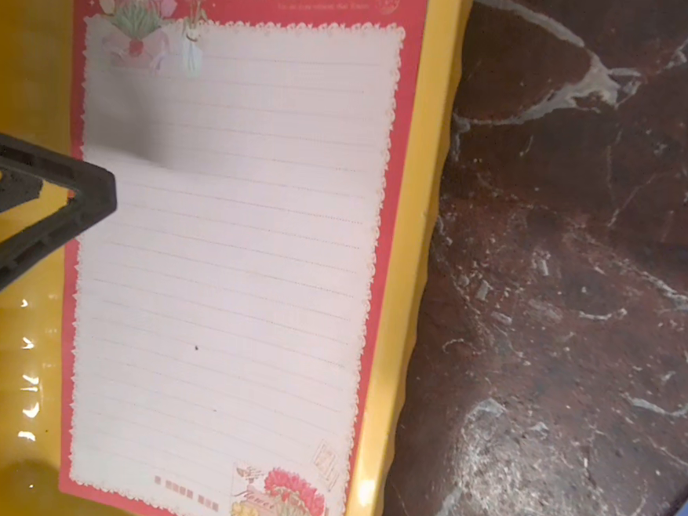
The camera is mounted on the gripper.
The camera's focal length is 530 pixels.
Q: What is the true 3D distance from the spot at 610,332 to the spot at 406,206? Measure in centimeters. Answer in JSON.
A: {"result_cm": 10}
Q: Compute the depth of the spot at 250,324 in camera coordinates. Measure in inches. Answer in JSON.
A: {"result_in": 9}
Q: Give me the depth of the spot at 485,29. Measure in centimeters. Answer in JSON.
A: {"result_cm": 19}
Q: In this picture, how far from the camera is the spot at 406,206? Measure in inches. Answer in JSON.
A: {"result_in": 5}
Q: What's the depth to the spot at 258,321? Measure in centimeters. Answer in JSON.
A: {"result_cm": 23}
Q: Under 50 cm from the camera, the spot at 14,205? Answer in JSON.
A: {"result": true}
